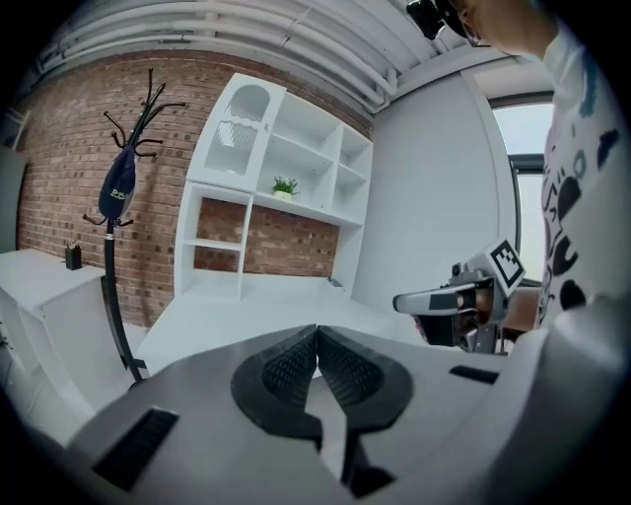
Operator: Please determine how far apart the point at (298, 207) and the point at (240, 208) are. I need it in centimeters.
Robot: 38.4 cm.
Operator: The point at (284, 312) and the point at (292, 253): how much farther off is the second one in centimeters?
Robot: 42.5 cm.
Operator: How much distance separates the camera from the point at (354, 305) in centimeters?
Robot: 86.3 cm.
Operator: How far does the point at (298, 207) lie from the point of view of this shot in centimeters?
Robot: 78.9 cm.
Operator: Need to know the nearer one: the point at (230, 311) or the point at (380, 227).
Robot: The point at (230, 311).
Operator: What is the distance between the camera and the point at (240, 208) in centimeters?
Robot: 85.7 cm.
